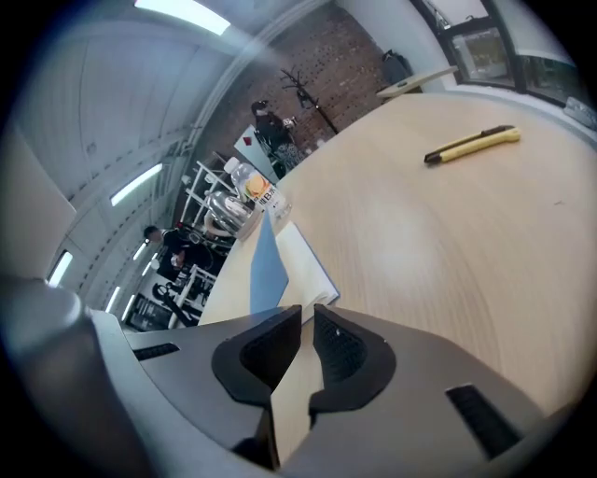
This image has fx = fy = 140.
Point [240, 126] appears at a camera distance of 237.5cm.
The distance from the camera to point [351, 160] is 29.9cm.
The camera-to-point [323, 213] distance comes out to 25.2cm.
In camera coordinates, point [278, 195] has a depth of 35.0cm.
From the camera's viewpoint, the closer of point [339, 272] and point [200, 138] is point [339, 272].
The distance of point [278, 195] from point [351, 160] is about 19.8cm.
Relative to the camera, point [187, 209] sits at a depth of 334.8cm.
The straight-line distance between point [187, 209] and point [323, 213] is 465.5cm.
